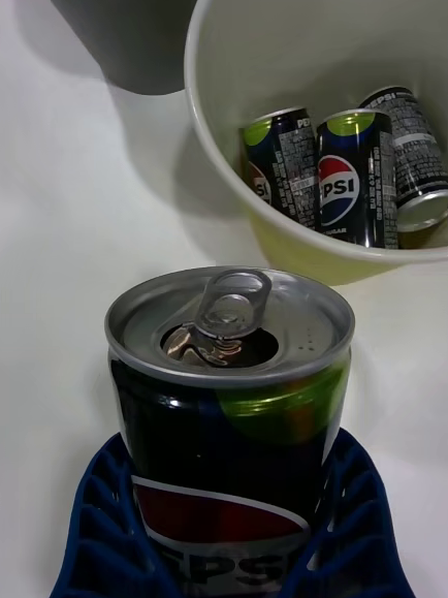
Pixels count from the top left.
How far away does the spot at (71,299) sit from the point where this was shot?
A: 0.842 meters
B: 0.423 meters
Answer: B
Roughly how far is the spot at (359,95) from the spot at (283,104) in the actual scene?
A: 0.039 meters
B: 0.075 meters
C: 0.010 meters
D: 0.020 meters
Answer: B
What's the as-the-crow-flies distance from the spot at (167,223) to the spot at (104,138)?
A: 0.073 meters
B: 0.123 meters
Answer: B
